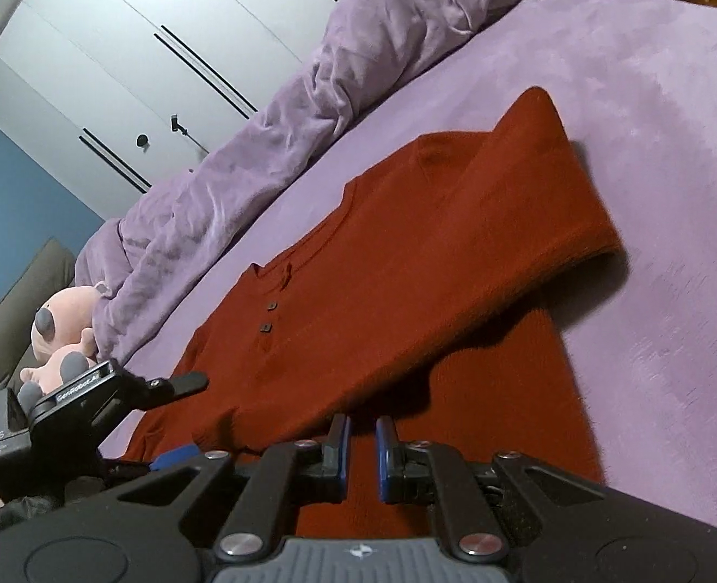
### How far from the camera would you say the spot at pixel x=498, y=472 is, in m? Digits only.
0.079

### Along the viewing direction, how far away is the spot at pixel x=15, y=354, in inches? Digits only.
48.6

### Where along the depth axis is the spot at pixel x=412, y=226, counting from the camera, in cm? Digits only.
31.3

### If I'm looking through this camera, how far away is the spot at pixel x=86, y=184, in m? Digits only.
2.178

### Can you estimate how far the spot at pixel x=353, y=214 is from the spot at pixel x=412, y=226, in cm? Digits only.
11.7

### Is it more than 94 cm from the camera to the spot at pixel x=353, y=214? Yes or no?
no

